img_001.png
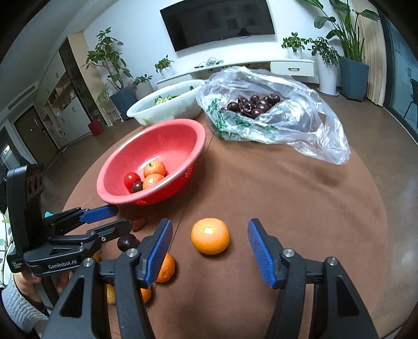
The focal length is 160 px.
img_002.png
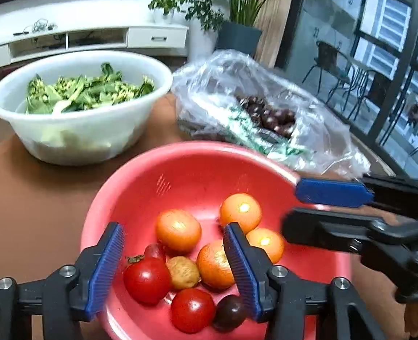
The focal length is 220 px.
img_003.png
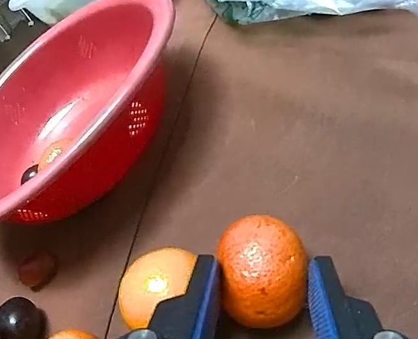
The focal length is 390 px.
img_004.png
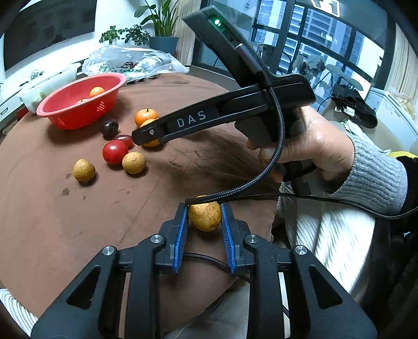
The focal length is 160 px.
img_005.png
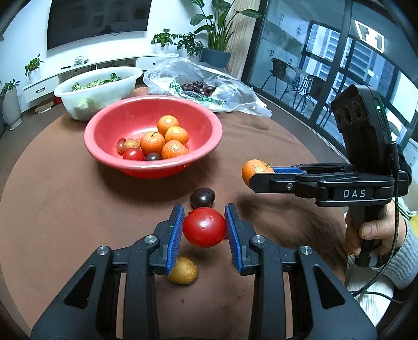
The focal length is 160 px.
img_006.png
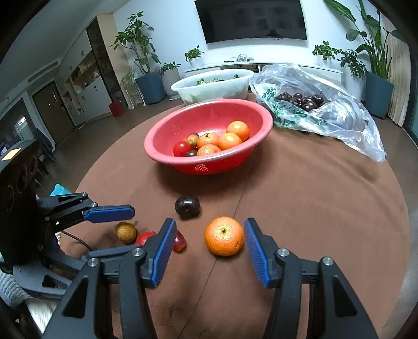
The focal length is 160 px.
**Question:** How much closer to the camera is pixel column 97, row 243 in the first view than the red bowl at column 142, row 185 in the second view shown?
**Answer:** 4.9cm

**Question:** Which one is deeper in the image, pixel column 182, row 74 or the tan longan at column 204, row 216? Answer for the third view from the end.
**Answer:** Pixel column 182, row 74

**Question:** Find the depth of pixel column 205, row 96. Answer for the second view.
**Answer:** 26.5cm

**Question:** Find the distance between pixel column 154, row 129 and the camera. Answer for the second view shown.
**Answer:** 31.2cm

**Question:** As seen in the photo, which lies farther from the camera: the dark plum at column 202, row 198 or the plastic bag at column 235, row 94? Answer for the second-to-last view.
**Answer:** The plastic bag

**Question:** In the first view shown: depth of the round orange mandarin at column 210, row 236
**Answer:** 14.2cm

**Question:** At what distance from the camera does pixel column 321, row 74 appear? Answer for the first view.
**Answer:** 123.4cm

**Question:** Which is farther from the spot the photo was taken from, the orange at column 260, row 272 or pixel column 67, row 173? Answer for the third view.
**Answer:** Pixel column 67, row 173

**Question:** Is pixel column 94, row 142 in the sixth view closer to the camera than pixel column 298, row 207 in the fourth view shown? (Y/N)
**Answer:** N

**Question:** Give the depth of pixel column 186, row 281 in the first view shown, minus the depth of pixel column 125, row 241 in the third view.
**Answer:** -5.2cm

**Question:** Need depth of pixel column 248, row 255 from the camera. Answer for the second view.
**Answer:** 9.1cm

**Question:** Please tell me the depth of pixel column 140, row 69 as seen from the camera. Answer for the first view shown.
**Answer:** 184.2cm

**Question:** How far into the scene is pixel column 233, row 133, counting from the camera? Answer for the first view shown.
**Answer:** 26.6cm

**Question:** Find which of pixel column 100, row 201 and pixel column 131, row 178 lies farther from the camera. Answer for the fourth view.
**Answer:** Pixel column 131, row 178

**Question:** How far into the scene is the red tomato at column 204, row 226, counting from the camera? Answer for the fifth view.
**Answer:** 10.8cm

